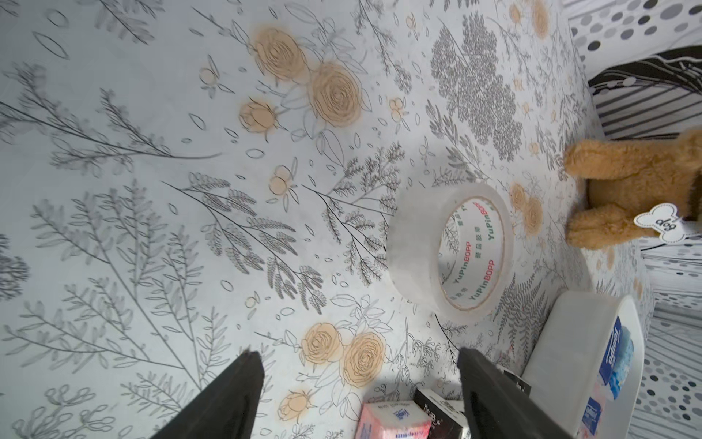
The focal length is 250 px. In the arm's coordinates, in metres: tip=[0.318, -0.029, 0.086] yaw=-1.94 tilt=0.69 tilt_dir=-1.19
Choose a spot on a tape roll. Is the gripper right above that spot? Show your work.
Tape roll: pixel (449, 273)
Where the gripper would land: (294, 301)
Error right in the picture ≈ 0.148 m
Error up in the picture ≈ 0.000 m
Picture right, in the arm's axes = (cos(yaw), sin(yaw)) = (cos(-1.94), sin(-1.94)) = (-0.361, -0.933)
Picture up, in the arm's axes = (-sin(yaw), cos(yaw)) = (0.933, -0.361)
Move = error right · picture right + error up · picture up = 0.148 · (-0.361, -0.933) + 0.000 · (0.933, -0.361) = (-0.053, -0.138) m
New position = tip + move = (0.318, -0.029) + (-0.053, -0.138) = (0.265, -0.167) m
Distance to move = √((-0.053)² + (-0.138)²) = 0.148 m
Lined up (within 0.02 m)? 0.148 ≥ 0.02, so no
